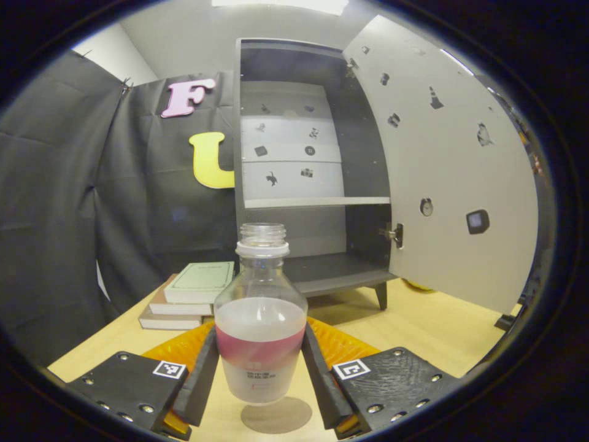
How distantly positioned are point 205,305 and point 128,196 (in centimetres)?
69.1

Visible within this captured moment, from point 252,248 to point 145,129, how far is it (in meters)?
1.076

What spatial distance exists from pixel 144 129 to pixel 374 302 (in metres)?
1.305

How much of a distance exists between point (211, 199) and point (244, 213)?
51.3 centimetres

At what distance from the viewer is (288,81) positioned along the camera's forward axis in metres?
0.658

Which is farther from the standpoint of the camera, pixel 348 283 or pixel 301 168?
pixel 301 168

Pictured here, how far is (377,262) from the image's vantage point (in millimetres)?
522

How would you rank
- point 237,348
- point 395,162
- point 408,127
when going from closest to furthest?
point 237,348, point 408,127, point 395,162

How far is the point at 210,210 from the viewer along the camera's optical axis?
783mm

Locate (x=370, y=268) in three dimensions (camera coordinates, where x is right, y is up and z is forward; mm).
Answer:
(211, -142, 491)

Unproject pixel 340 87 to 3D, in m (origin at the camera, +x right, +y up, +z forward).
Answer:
(0.204, 0.561, 0.560)

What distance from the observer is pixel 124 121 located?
0.619 metres

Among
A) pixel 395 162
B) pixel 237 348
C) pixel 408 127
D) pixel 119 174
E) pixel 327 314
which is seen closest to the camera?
pixel 237 348

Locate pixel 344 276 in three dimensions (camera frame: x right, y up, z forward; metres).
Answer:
(0.125, -0.150, 0.450)

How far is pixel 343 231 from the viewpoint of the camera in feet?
2.312

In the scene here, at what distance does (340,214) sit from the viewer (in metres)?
0.700

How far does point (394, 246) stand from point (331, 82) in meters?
0.731

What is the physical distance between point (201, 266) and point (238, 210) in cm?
37.4

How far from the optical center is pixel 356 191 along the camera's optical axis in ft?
2.081

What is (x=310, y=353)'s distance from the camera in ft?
0.290

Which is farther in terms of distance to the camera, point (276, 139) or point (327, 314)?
point (276, 139)

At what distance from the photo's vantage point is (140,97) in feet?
2.131
